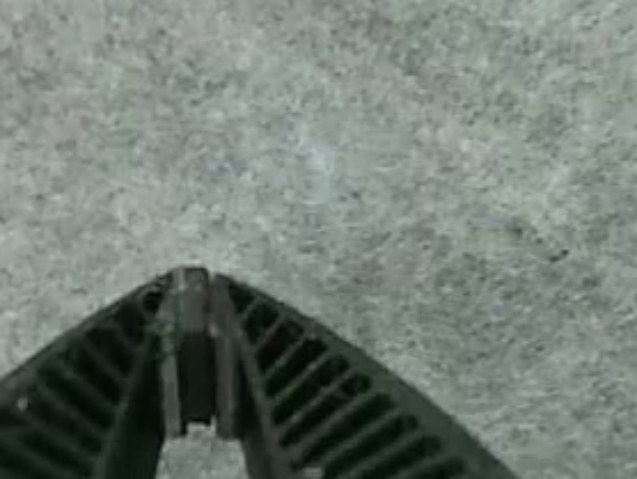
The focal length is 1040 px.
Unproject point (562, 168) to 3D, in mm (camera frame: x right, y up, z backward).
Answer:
(34, 10, -147)

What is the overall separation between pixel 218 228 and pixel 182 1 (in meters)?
0.032

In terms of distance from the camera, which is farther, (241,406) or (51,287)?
(51,287)

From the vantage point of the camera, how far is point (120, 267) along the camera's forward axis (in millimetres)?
145

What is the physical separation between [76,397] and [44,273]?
40 mm

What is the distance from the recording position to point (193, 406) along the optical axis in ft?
0.397

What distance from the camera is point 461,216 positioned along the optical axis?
147 mm

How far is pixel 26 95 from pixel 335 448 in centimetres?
6.9

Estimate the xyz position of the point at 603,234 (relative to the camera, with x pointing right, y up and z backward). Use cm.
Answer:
(4.0, 0.1, -15.0)

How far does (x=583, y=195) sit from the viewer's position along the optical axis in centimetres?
14.8

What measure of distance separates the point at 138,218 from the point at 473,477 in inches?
2.62

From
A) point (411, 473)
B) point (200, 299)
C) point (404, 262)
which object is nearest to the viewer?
point (411, 473)

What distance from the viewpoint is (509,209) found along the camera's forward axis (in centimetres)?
14.8

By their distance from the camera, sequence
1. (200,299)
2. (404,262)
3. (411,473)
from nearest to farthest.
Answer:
1. (411,473)
2. (200,299)
3. (404,262)

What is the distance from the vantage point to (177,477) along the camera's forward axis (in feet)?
0.494

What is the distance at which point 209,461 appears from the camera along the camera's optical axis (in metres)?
0.151

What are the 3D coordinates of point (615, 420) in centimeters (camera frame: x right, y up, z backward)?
(4.2, -2.5, -15.5)

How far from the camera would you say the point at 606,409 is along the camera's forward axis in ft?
0.506

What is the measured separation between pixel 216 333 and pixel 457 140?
47 mm

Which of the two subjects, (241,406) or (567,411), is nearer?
(241,406)

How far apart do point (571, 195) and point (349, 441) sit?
64 mm

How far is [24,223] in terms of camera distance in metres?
0.142
